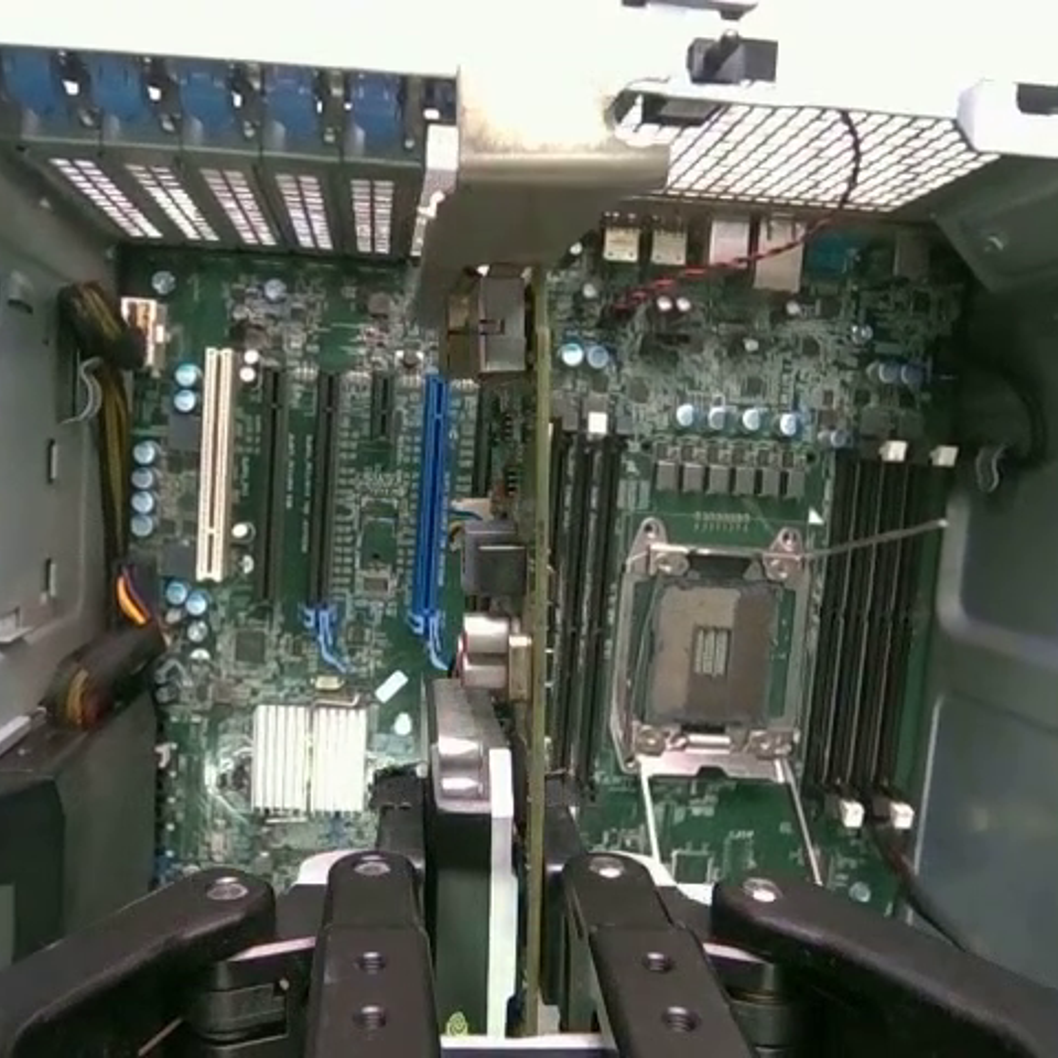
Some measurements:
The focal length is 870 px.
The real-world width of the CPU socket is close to 76 mm.
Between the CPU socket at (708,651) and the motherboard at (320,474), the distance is 168 mm.
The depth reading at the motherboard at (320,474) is 324 mm.
